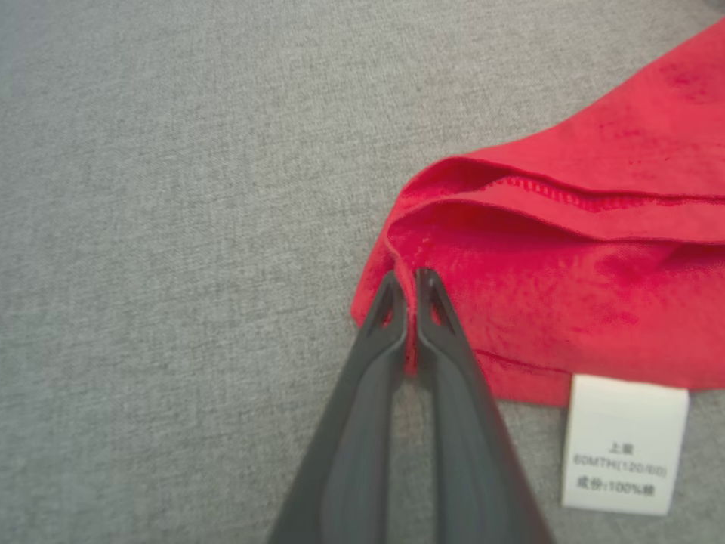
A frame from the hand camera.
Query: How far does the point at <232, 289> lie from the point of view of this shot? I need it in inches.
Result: The camera is 4.5 inches from the point at <232, 289>.
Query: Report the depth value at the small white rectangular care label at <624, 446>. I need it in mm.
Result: Approximately 82 millimetres.
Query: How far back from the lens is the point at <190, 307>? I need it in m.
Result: Depth: 0.113 metres.
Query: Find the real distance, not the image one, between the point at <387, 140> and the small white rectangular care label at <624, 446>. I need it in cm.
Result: Best guess: 11.3 centimetres.
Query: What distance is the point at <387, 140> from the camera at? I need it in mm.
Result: I'd estimate 127 millimetres.
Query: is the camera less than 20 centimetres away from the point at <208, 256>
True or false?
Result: true
